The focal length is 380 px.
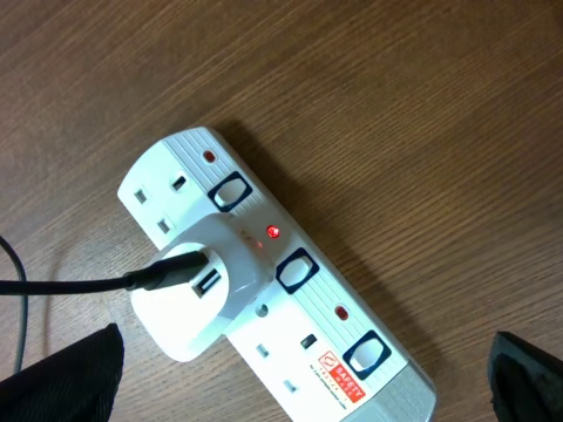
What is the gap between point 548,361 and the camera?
7.1 centimetres

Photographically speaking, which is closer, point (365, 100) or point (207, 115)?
point (365, 100)

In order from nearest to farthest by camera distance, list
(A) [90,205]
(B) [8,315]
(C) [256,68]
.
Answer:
1. (C) [256,68]
2. (A) [90,205]
3. (B) [8,315]

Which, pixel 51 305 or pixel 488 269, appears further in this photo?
pixel 51 305

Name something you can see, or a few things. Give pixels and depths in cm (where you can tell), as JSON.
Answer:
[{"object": "socket", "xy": [321, 317], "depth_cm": 18.9}, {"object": "white plug", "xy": [188, 298], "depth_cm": 17.2}, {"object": "black cable", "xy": [2, 286]}, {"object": "red light", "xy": [272, 232], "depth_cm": 20.0}]

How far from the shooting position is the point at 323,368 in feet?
0.620

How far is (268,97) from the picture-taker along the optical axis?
220mm

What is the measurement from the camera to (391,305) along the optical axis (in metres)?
0.201

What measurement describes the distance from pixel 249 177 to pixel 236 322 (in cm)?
7.7

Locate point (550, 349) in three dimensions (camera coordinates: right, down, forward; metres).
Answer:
(0.133, 0.069, 0.178)

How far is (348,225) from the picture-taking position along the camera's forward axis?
0.208 m

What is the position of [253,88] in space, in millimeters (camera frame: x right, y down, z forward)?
(-16, -71, 223)

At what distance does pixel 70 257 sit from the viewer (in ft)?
0.875

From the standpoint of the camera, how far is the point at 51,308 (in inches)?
10.77

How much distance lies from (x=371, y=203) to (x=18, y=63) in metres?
0.264

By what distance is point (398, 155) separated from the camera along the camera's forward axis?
19.8 cm

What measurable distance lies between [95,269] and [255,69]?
167 millimetres

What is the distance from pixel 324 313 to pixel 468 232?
8.4 centimetres
